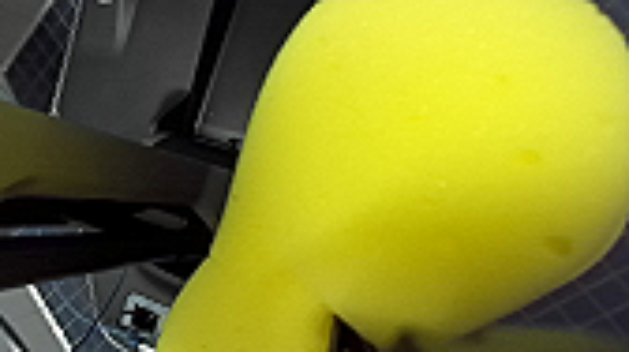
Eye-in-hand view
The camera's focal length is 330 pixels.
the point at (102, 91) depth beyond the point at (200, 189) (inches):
10
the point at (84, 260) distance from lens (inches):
6
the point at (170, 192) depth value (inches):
8
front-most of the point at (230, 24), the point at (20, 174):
point at (20, 174)
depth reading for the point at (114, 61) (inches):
18
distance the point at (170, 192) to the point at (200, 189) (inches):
1
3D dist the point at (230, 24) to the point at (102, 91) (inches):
8
